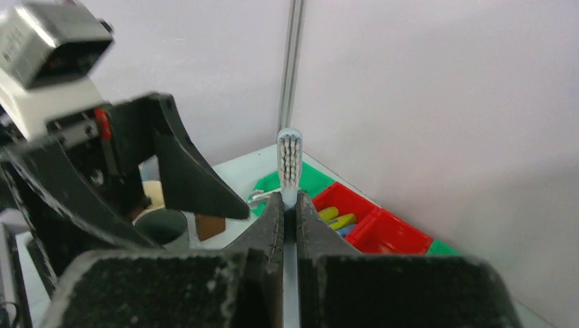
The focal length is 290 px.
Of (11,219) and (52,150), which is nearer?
(52,150)

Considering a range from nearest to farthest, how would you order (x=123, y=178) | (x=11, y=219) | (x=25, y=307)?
(x=123, y=178) < (x=25, y=307) < (x=11, y=219)

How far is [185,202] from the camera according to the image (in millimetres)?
251

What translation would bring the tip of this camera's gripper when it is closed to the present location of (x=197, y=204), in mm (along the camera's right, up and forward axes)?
(-79, -16, 100)

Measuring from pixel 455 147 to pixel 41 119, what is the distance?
644 millimetres

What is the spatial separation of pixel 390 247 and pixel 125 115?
59.9 centimetres

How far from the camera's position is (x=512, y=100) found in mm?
502

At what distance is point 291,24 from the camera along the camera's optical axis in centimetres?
79.5

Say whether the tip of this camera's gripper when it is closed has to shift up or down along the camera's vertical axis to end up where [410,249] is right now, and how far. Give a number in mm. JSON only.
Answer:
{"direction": "down", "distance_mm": 162}

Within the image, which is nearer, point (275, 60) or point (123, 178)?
point (123, 178)

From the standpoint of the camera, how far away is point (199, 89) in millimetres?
727

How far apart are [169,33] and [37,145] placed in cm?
56.4

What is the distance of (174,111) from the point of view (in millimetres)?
234

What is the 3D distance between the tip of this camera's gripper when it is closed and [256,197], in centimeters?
49.6

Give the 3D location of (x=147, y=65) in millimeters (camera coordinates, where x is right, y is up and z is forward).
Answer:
(-306, 211, 618)

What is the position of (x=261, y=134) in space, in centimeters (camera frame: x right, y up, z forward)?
(-9.7, 9.8, 95.5)

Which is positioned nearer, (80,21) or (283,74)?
(80,21)

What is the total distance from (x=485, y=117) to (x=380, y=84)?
0.750 ft

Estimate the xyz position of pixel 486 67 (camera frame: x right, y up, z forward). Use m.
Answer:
(0.345, 0.172, 0.515)

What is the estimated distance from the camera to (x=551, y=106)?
46.7 cm

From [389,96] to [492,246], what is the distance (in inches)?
15.07

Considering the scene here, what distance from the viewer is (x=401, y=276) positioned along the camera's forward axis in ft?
0.108

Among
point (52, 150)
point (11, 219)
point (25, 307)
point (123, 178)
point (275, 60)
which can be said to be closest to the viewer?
point (52, 150)

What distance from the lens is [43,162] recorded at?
0.444 feet

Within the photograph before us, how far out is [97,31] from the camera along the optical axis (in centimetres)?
16.3

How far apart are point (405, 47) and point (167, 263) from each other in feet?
2.230

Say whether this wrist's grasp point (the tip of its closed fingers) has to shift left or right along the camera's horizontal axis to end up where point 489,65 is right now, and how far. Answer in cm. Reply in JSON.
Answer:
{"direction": "right", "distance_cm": 34.8}
